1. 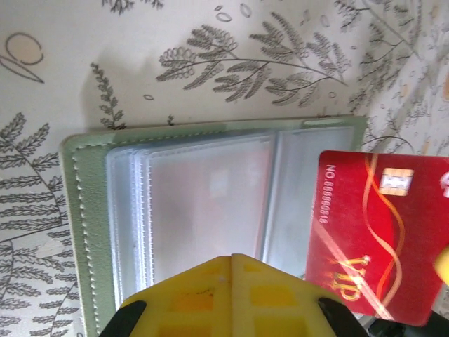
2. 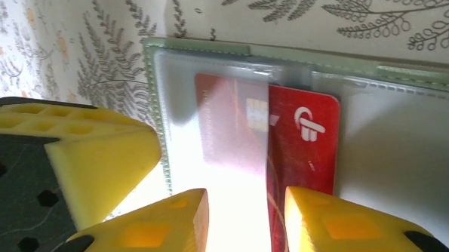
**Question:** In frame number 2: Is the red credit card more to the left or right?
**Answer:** right

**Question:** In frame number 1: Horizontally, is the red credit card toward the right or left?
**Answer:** right

